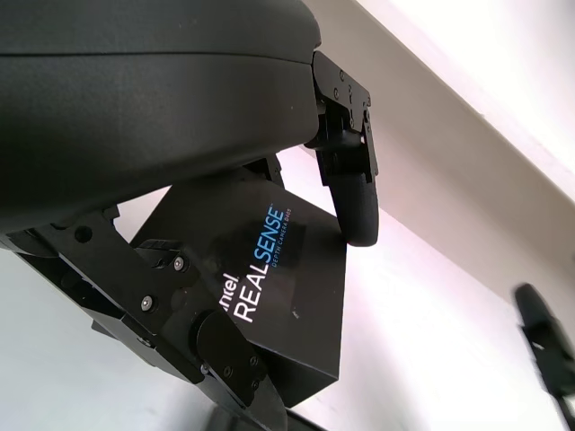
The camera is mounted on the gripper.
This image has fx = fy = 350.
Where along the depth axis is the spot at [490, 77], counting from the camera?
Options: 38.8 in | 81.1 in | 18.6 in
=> 18.6 in
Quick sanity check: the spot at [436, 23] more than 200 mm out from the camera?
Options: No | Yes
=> Yes
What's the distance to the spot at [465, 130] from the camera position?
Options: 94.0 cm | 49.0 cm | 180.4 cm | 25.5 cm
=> 49.0 cm
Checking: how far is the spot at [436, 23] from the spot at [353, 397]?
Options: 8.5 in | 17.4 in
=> 17.4 in
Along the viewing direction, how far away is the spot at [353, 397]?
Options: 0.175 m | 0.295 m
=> 0.295 m
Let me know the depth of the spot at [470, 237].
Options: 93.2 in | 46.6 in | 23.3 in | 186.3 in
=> 23.3 in
